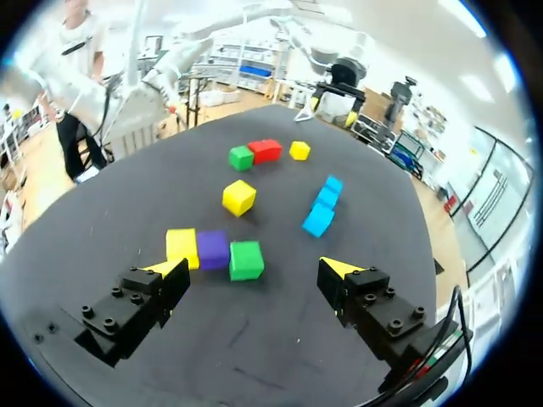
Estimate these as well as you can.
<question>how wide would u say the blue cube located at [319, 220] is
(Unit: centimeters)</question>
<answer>3.1</answer>
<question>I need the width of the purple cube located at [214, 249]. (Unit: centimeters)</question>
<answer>3.0</answer>
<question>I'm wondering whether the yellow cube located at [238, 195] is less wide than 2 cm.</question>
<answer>no</answer>
